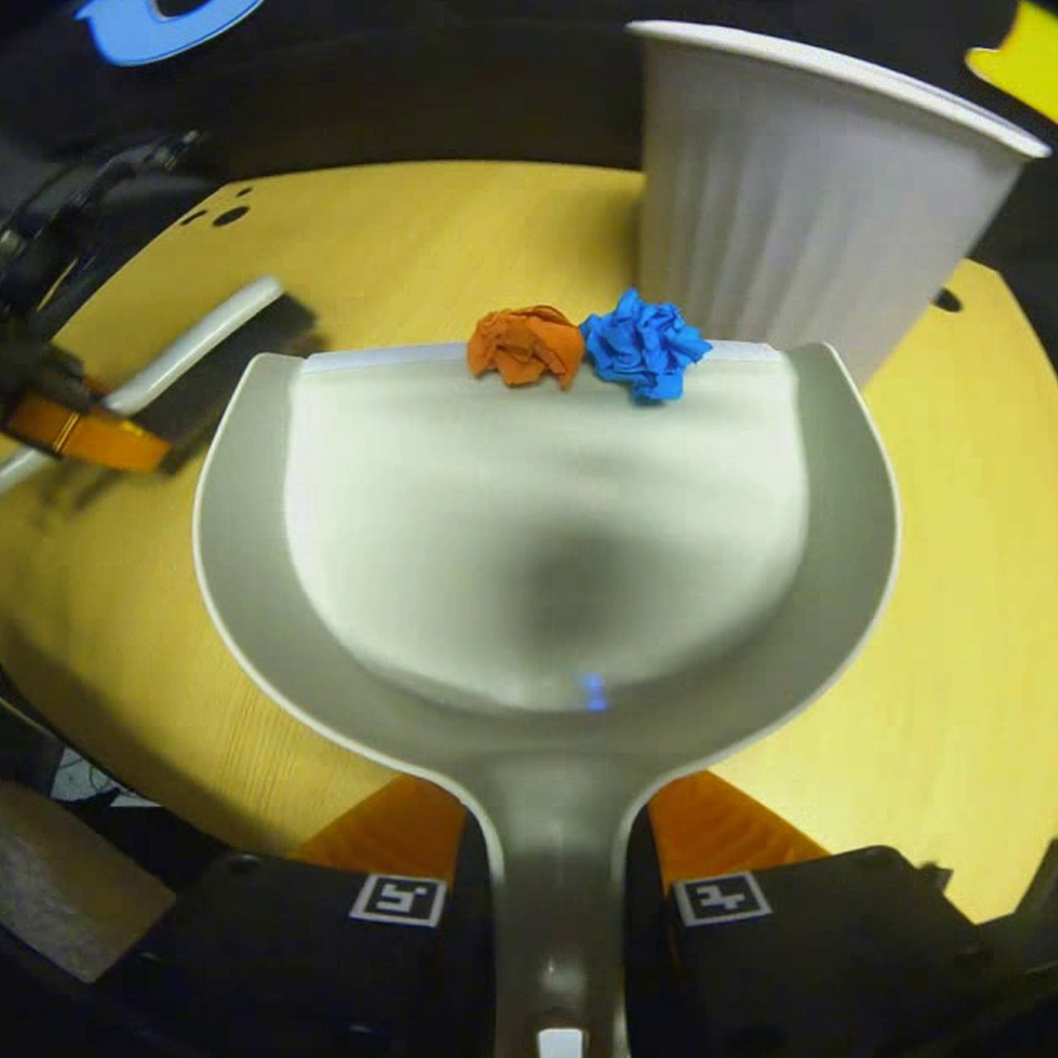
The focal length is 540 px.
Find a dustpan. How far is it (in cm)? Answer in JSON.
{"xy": [554, 565], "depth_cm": 16.6}
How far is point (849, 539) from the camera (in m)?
0.15
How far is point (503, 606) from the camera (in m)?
0.16
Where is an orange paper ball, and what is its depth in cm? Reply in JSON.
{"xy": [525, 344], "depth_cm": 16.9}
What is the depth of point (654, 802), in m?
0.10
